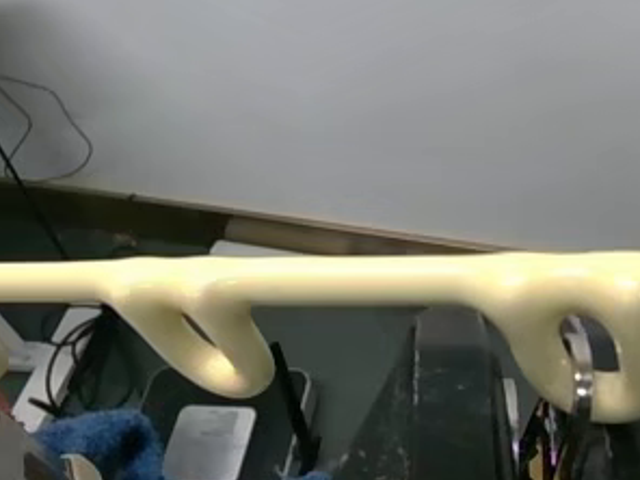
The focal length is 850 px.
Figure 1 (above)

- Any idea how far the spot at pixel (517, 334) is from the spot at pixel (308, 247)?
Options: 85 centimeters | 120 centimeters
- 120 centimeters
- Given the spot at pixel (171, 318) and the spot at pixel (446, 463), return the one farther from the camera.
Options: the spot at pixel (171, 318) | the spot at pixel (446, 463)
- the spot at pixel (171, 318)
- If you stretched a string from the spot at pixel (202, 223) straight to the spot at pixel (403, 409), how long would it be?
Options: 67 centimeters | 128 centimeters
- 128 centimeters
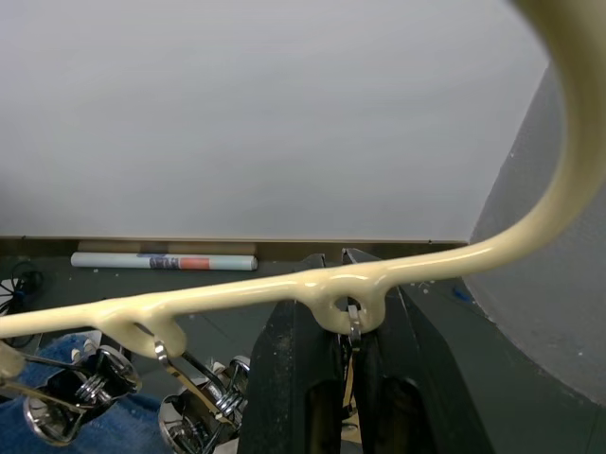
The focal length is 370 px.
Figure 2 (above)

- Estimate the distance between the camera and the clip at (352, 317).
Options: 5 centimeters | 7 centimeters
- 7 centimeters
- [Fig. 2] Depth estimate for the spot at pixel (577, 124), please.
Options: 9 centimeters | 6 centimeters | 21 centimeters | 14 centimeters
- 6 centimeters
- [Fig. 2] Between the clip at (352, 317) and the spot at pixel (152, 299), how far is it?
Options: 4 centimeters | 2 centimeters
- 4 centimeters
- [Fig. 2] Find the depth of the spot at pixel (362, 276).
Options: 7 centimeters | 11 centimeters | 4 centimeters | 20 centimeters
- 7 centimeters
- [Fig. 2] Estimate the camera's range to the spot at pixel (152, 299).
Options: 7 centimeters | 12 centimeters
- 7 centimeters
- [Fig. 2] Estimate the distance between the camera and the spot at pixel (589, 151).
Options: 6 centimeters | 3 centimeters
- 6 centimeters
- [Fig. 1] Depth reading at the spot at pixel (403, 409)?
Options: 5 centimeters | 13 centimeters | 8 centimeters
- 8 centimeters
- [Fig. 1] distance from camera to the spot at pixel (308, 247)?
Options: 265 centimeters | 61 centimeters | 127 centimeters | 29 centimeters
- 127 centimeters
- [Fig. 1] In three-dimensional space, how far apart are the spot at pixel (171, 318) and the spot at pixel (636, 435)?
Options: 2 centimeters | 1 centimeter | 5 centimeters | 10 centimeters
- 5 centimeters
